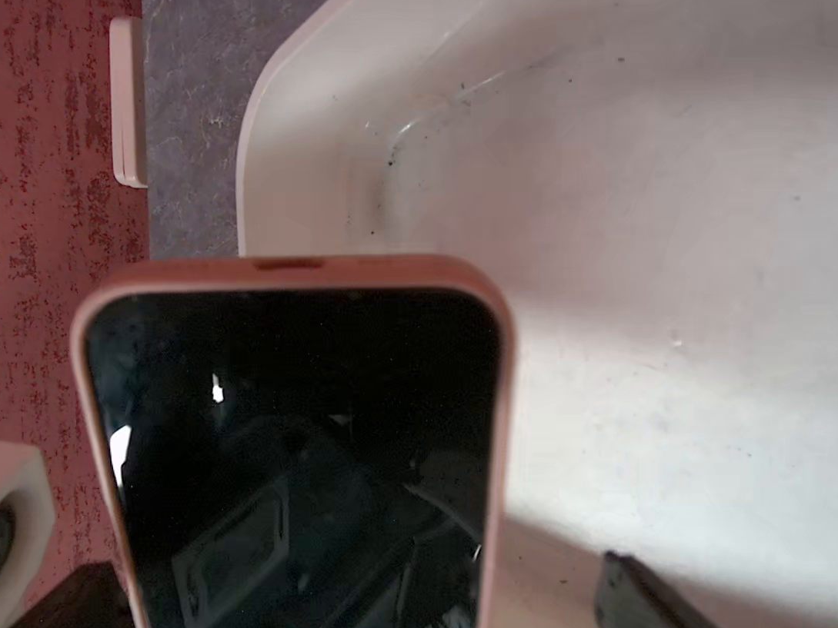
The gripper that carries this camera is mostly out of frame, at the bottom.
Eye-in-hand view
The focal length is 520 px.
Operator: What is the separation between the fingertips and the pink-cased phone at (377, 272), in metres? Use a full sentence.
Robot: Measured at the fingertips, my distance to the pink-cased phone at (377, 272) is 0.058 metres.
